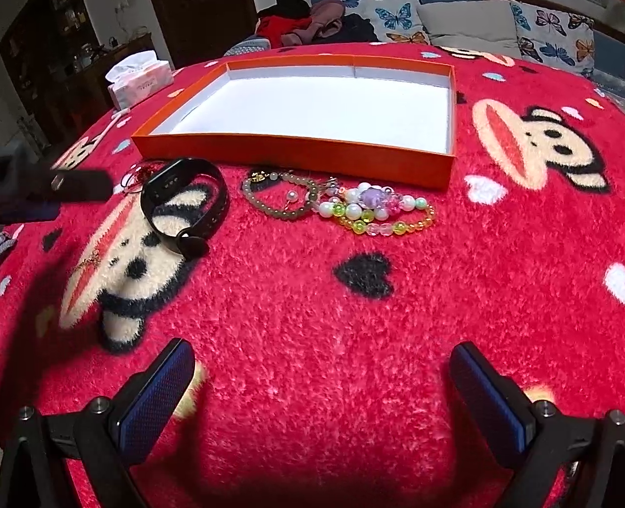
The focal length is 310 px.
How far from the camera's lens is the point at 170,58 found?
1.988m

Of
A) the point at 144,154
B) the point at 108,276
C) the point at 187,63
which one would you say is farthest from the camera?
the point at 187,63

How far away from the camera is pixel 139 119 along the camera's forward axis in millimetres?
389

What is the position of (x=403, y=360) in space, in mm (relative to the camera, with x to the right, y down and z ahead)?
(39, 47, 123)

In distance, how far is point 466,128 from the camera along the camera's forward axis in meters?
0.231

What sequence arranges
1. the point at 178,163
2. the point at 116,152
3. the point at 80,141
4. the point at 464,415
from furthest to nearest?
the point at 80,141 > the point at 116,152 > the point at 178,163 > the point at 464,415

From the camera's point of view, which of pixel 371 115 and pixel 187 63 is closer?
pixel 371 115

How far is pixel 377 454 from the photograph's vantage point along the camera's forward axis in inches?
3.93

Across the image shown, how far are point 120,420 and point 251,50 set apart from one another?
148.0 cm

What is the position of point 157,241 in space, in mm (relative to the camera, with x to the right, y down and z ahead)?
(-111, -9, 197)

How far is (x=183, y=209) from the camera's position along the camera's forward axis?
214mm

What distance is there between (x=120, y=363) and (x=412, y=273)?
0.171 m

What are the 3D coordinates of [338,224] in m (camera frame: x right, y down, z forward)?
(0.016, -0.018, 0.185)

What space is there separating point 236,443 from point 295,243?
11.3cm

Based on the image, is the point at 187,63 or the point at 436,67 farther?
the point at 187,63

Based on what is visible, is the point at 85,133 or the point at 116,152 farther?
the point at 85,133

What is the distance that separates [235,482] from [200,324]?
0.083 meters

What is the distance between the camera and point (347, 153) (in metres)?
0.192

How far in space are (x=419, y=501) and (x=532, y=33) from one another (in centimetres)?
200.5

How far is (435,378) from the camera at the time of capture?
0.115 m

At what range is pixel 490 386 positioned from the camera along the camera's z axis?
0.076m

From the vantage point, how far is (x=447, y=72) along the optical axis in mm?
269

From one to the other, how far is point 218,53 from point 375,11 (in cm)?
137.1
